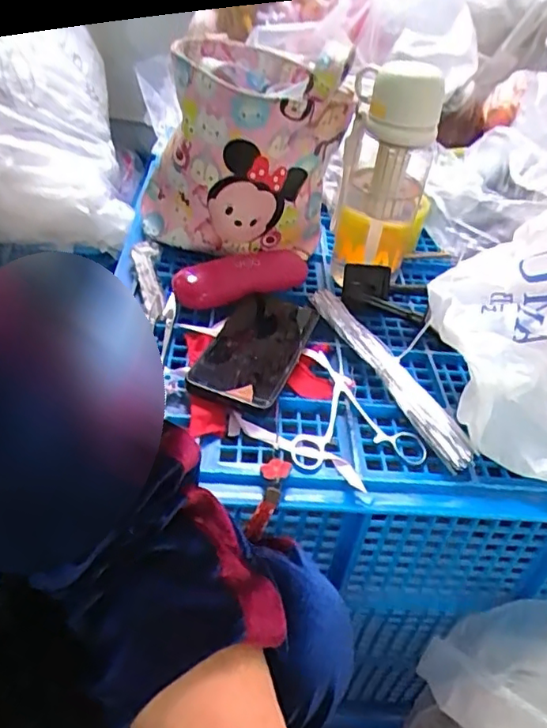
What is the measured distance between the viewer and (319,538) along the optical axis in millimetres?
484

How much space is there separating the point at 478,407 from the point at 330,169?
0.414m

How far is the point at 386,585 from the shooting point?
532 millimetres

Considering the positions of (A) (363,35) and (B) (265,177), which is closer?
(B) (265,177)

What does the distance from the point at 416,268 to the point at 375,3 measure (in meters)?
0.354

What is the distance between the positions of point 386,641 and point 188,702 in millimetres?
371

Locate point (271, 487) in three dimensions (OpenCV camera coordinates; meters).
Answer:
(-0.001, 0.090, 0.424)

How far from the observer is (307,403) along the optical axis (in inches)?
20.37

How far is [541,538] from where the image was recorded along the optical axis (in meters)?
0.485

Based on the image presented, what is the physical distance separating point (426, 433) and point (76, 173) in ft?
2.158

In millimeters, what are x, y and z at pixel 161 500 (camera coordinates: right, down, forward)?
(-62, 76, 324)

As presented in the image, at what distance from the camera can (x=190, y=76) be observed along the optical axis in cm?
55.0

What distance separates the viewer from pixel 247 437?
0.475 meters

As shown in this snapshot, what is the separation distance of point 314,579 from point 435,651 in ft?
0.653

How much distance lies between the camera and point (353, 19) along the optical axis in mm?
814

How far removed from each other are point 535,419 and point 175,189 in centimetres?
42.4

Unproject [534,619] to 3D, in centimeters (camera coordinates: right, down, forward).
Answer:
(22.1, 21.6, 49.4)

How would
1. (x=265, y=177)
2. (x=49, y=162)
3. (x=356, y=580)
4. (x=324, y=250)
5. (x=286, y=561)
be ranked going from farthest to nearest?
(x=49, y=162), (x=324, y=250), (x=265, y=177), (x=356, y=580), (x=286, y=561)

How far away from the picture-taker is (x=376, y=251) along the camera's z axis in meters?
0.666

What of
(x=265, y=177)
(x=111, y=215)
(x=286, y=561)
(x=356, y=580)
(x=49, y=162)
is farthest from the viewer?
(x=111, y=215)

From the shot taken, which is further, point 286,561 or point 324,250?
point 324,250

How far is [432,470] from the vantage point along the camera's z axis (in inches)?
18.78

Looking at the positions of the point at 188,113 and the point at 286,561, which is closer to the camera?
the point at 286,561
